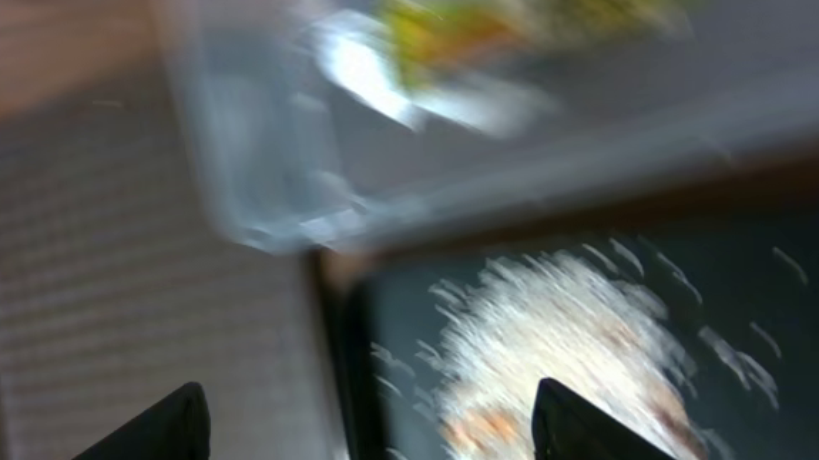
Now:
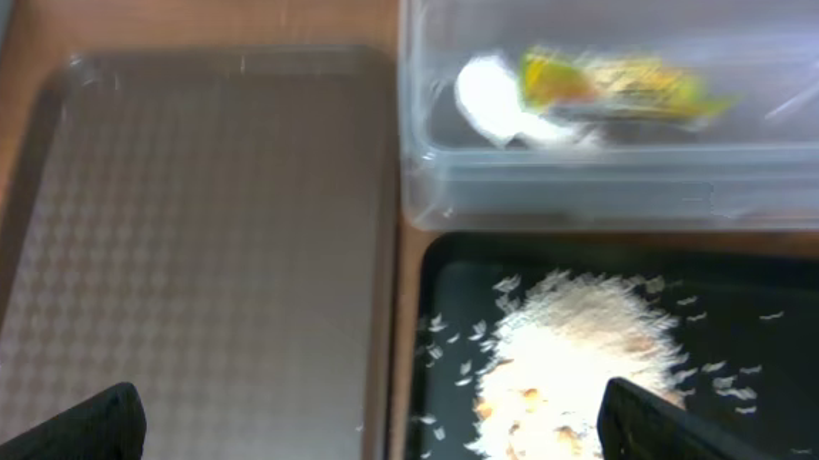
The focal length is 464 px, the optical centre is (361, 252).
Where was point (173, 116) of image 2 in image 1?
[60, 185]
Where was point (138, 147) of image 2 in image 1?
[43, 229]
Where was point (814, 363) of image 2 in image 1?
out of view
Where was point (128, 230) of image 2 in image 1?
[68, 318]
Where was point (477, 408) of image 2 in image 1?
[443, 429]
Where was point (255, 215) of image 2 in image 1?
[171, 274]
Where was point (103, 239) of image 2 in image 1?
[51, 333]
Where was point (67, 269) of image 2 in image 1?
[34, 369]
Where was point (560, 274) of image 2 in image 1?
[502, 264]
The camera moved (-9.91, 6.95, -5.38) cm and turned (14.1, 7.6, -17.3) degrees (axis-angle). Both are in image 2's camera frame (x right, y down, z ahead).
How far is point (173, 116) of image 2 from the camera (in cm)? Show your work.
Match in image 1: (60, 185)
Lens distortion: small
Without the rotation = (60, 185) rotated by (-14.1, -7.6, 17.3) degrees = (-4, 195)
Disparity in x = -4 − 173 = -177 px
Pixels from centre = -4 − 361 = -365 px
Depth = (focal length × move right − pixels from centre × move ahead) ÷ disparity = (464 × (-9.91) − (-365) × (-5.38)) ÷ (-177) = (-4598.24 − 1963.7) ÷ (-177) = -6561.94 ÷ (-177) = 37.1 cm
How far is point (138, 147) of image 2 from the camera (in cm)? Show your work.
Match in image 1: (43, 229)
Lens distortion: small
Without the rotation = (43, 229) rotated by (-14.1, -7.6, 17.3) degrees = (-47, 232)
Disparity in x = -47 − 138 = -185 px
Pixels from centre = -47 − 361 = -408 px
Depth = (focal length × move right − pixels from centre × move ahead) ÷ disparity = (464 × (-9.91) − (-408) × (-5.38)) ÷ (-185) = (-4598.24 − 2195.04) ÷ (-185) = -6793.28 ÷ (-185) = 36.7 cm
